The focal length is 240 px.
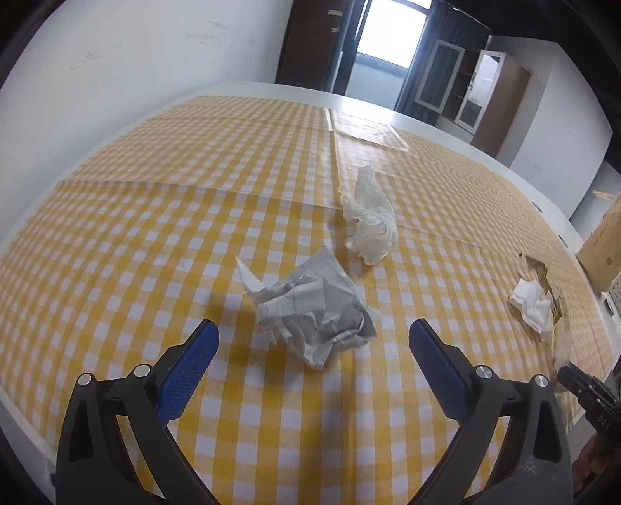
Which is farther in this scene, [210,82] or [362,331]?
[210,82]

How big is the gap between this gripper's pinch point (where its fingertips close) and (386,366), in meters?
0.060

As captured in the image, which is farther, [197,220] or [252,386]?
[197,220]

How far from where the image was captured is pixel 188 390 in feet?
0.242

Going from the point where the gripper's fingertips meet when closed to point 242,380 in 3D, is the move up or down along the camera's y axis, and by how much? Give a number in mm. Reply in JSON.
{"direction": "down", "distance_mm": 33}

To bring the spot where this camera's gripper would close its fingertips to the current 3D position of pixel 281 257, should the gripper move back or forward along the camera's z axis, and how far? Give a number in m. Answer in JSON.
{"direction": "forward", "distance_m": 0.052}

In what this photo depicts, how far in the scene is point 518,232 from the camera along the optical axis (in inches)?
14.02

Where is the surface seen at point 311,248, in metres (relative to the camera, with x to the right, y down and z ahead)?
(-0.001, -0.008, 0.195)

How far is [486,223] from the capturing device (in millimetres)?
326

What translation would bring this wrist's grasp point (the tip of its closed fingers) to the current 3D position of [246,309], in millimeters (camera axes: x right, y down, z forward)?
(-43, -2, 16)

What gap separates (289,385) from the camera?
120 mm

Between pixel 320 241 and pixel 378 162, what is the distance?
23.7 cm

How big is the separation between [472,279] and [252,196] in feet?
0.809

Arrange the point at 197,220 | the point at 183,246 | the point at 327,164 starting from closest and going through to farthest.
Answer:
the point at 183,246, the point at 197,220, the point at 327,164

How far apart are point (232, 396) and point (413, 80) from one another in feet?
11.620

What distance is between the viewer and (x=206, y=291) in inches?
5.82

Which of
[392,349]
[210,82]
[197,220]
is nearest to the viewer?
[392,349]

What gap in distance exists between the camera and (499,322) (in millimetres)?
182

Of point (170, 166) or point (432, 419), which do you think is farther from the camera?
point (170, 166)

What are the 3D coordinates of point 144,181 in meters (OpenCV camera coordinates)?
(-0.194, -0.088, 0.214)

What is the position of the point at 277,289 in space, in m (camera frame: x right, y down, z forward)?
(-0.017, 0.015, 0.112)

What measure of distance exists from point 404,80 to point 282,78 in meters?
1.920

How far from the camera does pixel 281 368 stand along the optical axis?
0.412 feet

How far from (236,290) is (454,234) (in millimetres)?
263

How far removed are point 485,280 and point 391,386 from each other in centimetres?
18.2

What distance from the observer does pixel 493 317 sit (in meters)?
0.186

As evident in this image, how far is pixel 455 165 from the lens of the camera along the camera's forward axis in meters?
0.517
